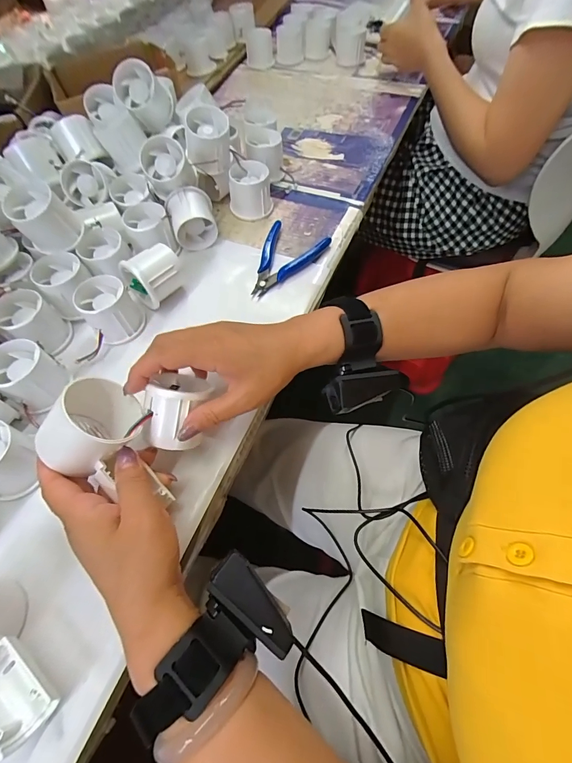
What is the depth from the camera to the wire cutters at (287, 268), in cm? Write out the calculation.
Opposite edges: (251, 293), (331, 241)
Actual size across the view ~ 11.5 cm
Size in pixels = sqrt((331 - 251)**2 + (293 - 241)**2) = 95 px
Focal length ~ 360 px
Distance from the camera = focal length * actual size / size in pixels = 360 * 11.5 / 95 = 43.6 cm
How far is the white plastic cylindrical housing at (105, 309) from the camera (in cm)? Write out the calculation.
Opposite edges: (86, 279), (134, 338)
Actual size across the view ~ 8.1 cm
Size in pixels = sqrt((134 - 86)**2 + (338 - 279)**2) = 76 px
Distance from the camera = focal length * actual size / size in pixels = 360 * 8.1 / 76 = 38.4 cm
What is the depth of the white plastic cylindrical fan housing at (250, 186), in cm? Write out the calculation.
Opposite edges: (250, 159), (250, 221)
Actual size across the view ~ 8.2 cm
Size in pixels = 221 - 159 = 62 px
Distance from the camera = focal length * actual size / size in pixels = 360 * 8.2 / 62 = 47.6 cm
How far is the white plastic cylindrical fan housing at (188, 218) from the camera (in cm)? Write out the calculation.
Opposite edges: (182, 187), (203, 249)
Actual size across the view ~ 8.1 cm
Size in pixels = sqrt((203 - 182)**2 + (249 - 187)**2) = 65 px
Distance from the camera = focal length * actual size / size in pixels = 360 * 8.1 / 65 = 44.9 cm
